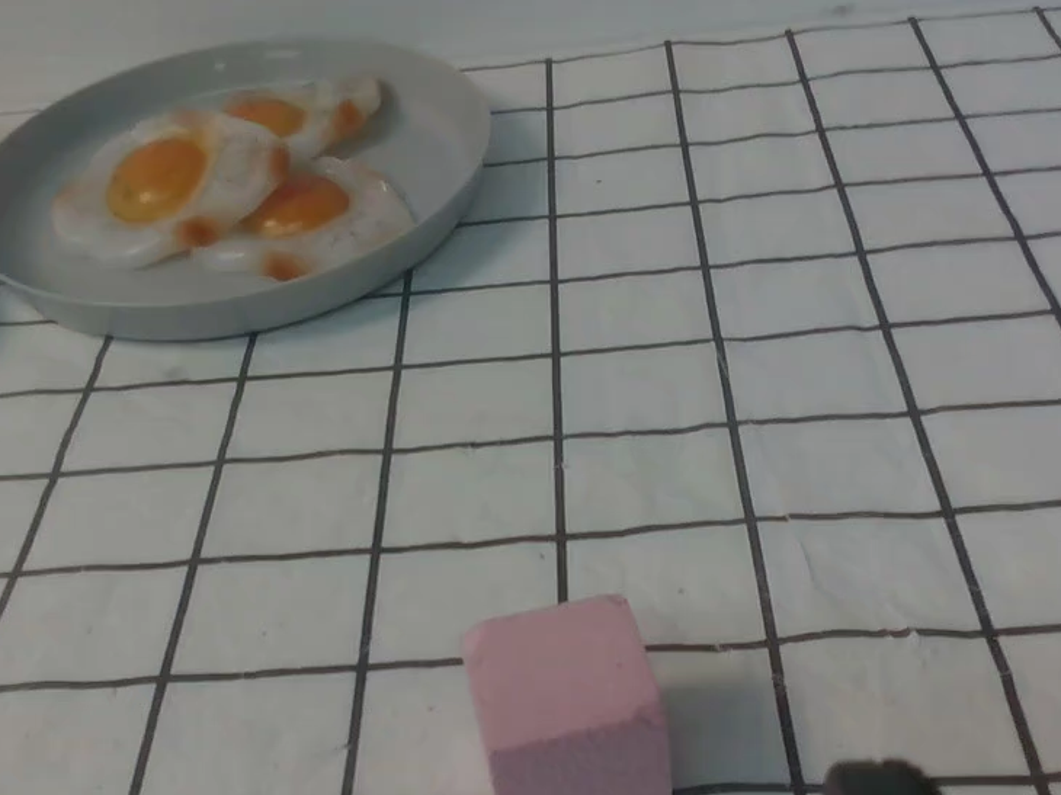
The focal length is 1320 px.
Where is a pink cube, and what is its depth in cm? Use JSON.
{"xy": [571, 721], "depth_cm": 24.8}
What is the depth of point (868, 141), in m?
0.464
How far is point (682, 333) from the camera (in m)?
0.395
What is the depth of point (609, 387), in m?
0.381
